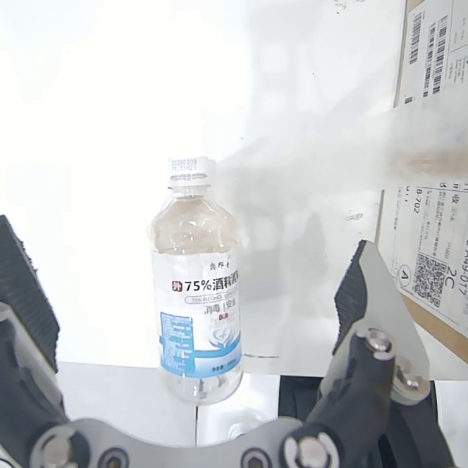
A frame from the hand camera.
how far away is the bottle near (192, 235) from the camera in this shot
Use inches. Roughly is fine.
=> 8 inches
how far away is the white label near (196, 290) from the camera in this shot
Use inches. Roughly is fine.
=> 8 inches
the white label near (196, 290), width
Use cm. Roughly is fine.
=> 6 centimeters
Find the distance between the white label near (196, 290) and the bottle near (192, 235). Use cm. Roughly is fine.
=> 3 centimeters
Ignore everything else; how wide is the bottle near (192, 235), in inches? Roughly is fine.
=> 2 inches
